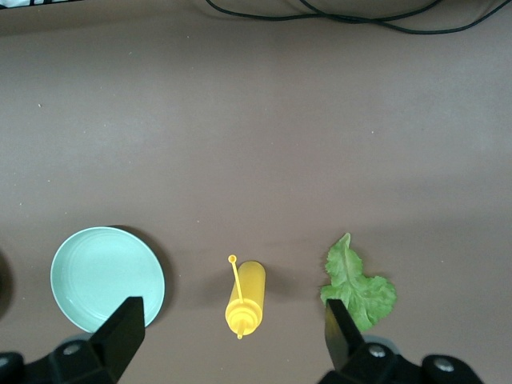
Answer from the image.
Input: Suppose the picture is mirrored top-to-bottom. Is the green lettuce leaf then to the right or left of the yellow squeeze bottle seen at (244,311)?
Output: right
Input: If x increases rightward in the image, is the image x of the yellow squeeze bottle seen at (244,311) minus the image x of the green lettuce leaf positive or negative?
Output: negative
